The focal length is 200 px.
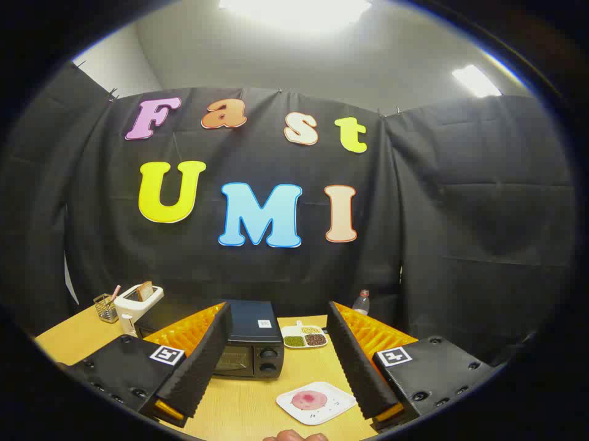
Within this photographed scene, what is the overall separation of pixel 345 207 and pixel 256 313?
2.195 ft

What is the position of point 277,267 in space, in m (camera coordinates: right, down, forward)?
(-0.070, 0.226, 0.808)

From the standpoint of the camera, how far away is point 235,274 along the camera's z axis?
755mm

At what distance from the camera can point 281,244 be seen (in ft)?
2.693

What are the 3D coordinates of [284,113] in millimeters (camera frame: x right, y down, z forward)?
(-46, -638, 875)

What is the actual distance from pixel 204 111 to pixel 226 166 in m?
0.385

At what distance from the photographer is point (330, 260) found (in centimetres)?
87.6

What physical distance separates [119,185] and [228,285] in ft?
2.391

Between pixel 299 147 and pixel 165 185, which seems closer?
pixel 165 185

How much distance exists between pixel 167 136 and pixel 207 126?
0.673 ft

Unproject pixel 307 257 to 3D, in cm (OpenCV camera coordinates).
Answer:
(5.5, 18.5, 84.7)

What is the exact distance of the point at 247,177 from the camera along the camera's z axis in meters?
0.800

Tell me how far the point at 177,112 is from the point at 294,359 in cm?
129.2

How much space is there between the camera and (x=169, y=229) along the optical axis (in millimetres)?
686

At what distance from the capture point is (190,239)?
28.06 inches

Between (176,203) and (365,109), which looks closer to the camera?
(176,203)

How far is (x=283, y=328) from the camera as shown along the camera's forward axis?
63.0cm

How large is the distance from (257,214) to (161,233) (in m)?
0.421

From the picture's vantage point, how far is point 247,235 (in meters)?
0.784

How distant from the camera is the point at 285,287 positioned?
0.810 meters
